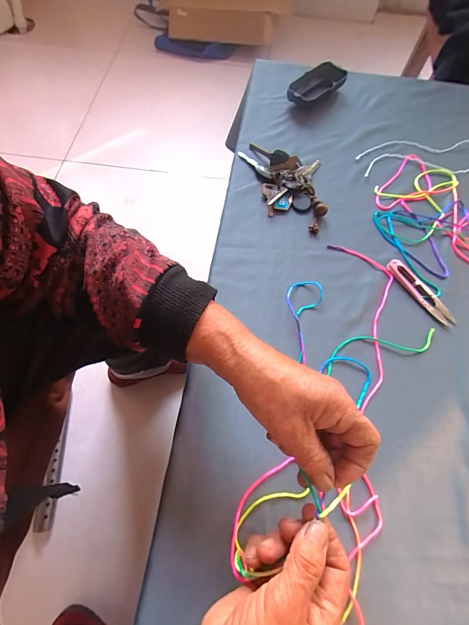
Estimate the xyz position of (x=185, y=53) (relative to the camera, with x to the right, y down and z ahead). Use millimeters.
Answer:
(-214, -1125, 1408)

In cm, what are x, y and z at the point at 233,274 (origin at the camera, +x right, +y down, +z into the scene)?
(-0.2, -4.8, 41.0)

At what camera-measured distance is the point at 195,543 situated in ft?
0.96

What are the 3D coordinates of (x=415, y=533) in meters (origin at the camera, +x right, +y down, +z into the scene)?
(0.167, 0.205, 0.301)

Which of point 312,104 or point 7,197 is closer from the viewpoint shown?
point 7,197

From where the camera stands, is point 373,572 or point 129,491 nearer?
point 373,572

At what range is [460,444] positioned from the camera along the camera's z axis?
32.9 centimetres

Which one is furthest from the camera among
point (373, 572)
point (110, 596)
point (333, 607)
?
point (110, 596)

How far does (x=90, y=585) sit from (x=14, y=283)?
27.17 inches

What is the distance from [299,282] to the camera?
0.41m

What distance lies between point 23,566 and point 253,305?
0.71 m

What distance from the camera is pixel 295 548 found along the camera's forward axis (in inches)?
8.45

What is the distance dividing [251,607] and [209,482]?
122 mm

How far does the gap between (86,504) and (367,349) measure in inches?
26.31

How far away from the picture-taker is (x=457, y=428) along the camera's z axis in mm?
335

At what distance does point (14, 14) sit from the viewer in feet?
4.71

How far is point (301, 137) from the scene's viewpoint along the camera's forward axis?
0.53 meters

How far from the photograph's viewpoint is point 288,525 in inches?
9.19

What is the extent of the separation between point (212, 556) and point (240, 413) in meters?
0.13

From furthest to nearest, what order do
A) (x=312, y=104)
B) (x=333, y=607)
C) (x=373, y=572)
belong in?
1. (x=312, y=104)
2. (x=373, y=572)
3. (x=333, y=607)

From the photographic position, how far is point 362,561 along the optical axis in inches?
11.40

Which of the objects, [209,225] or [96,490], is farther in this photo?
[209,225]

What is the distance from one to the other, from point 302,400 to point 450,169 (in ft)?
1.62
